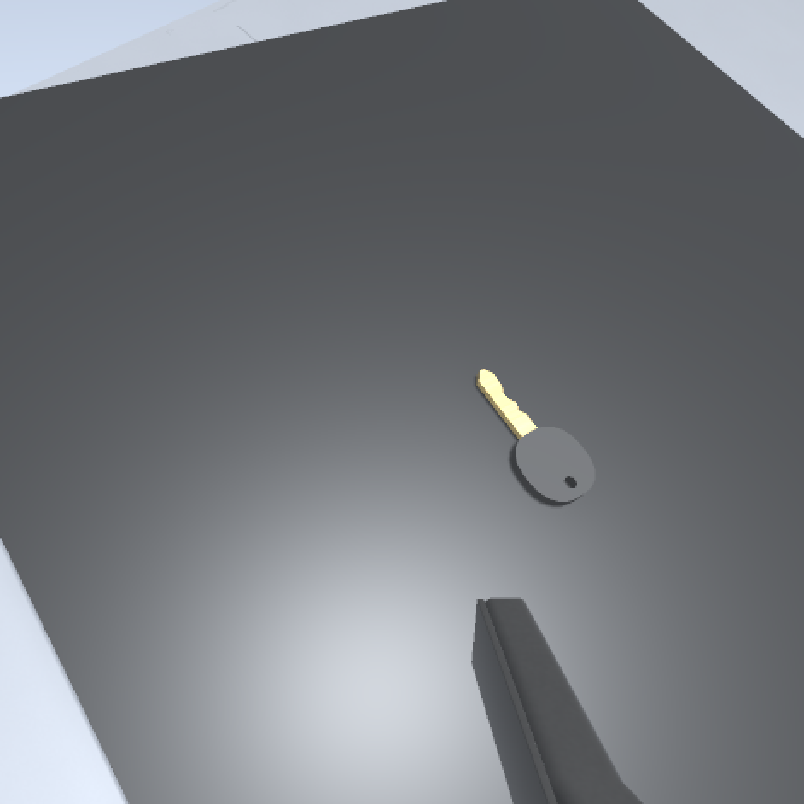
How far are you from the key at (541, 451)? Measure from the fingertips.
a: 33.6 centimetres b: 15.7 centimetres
b: 15.7 centimetres
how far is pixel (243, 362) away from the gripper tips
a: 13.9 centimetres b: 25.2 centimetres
a: 13.9 centimetres
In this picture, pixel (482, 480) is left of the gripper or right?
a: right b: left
a: right
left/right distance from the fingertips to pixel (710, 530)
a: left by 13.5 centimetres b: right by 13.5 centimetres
b: right by 13.5 centimetres
